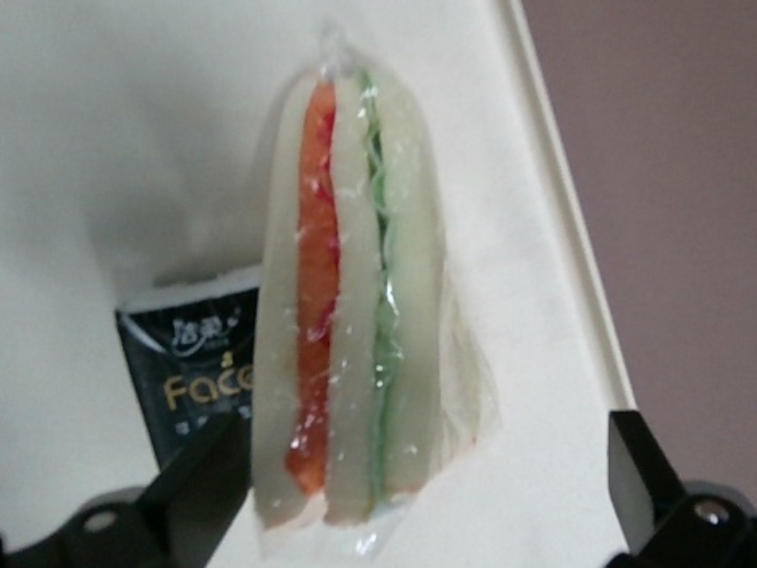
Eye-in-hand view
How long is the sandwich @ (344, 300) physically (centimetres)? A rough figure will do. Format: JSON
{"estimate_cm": 20}
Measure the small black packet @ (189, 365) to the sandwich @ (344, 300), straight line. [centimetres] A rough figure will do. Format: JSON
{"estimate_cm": 6}
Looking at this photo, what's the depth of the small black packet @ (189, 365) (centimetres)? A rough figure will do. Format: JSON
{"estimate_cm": 21}
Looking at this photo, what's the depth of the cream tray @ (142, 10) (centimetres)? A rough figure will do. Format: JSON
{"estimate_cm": 22}
